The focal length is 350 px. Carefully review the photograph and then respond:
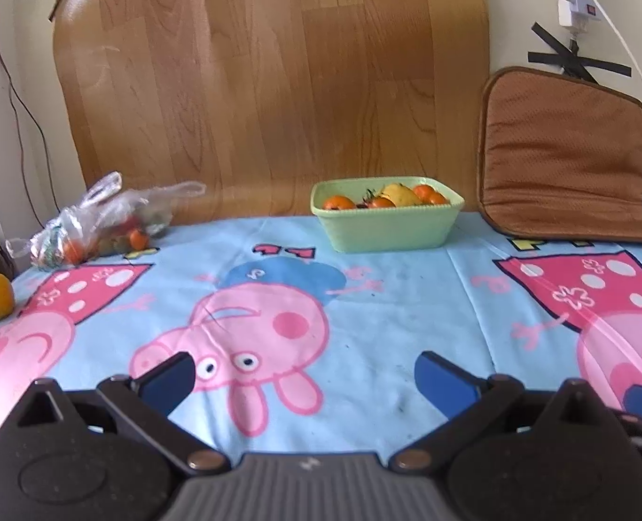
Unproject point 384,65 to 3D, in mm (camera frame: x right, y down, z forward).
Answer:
(92, -279, 440)

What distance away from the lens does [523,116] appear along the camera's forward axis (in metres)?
0.437

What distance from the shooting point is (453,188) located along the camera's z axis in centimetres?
52.6

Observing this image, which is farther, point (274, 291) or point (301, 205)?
point (301, 205)

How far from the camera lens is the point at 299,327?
0.899ft

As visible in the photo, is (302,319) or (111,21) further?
(111,21)

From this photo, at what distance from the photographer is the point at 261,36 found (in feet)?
1.442

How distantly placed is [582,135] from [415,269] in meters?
0.402

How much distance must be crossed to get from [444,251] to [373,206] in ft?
0.305

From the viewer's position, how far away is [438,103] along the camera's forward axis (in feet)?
1.530

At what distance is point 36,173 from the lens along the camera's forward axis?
0.582m

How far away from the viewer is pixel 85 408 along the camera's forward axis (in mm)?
75

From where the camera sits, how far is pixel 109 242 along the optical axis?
1.509ft

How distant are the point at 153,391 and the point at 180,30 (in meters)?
0.568

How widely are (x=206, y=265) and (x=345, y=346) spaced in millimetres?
216

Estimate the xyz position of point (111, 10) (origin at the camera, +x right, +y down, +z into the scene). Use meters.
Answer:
(-0.365, -0.452, 0.417)

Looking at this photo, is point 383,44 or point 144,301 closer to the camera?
point 144,301

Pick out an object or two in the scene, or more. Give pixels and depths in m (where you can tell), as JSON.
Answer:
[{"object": "cartoon-pig tablecloth", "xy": [395, 289], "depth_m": 0.309}, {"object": "pale green rectangular bowl", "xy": [388, 233], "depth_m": 0.367}, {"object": "wood-grain sheet", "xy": [273, 83], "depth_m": 0.475}, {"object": "clear plastic bag", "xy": [99, 224]}]
